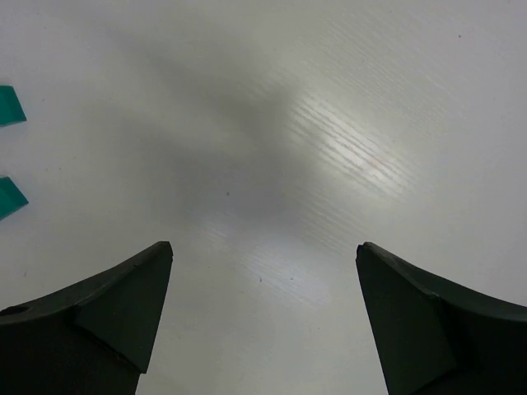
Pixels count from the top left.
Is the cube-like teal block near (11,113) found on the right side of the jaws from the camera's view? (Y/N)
N
